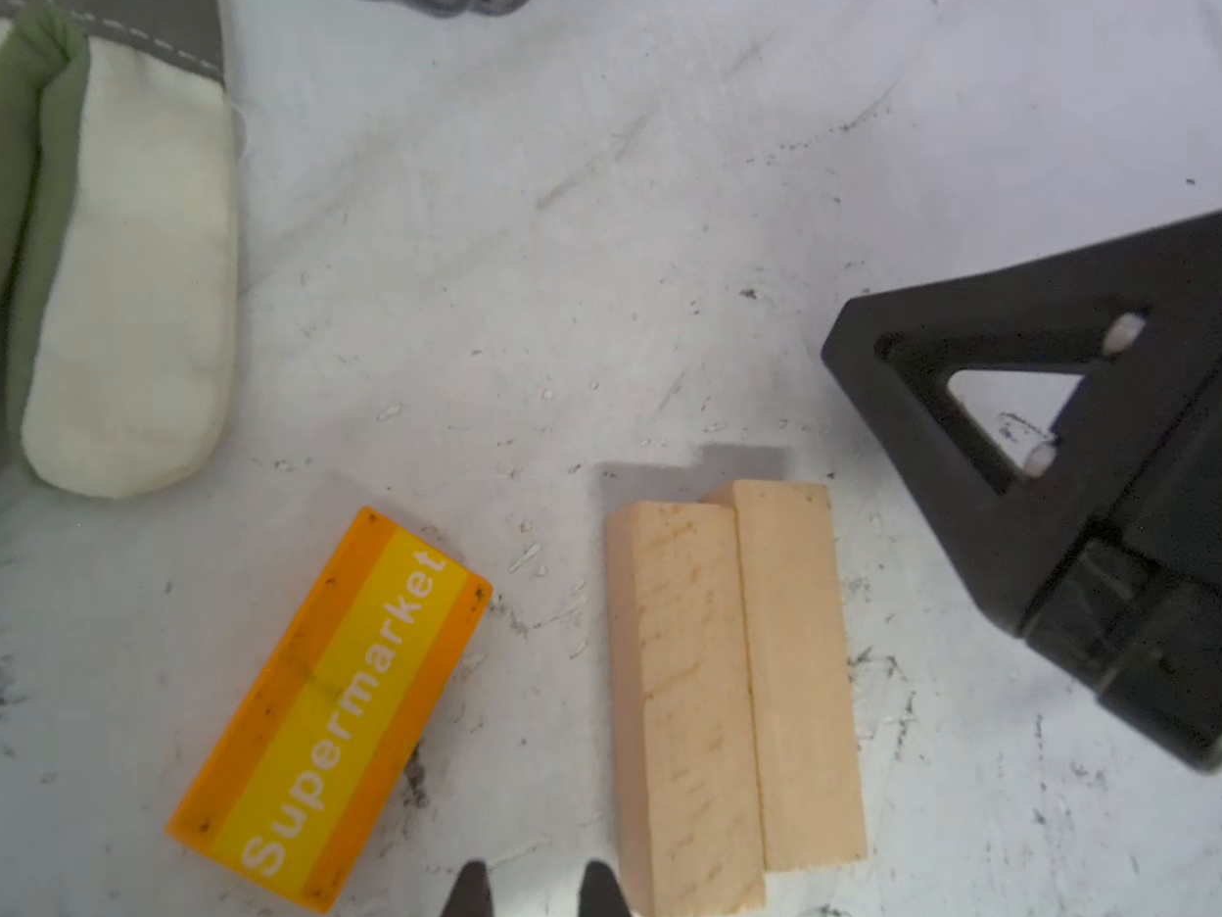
gripper aperture needed for the orange rectangular block at pixel <289, 794> in millimeters?
=> Roughly 28 millimeters.
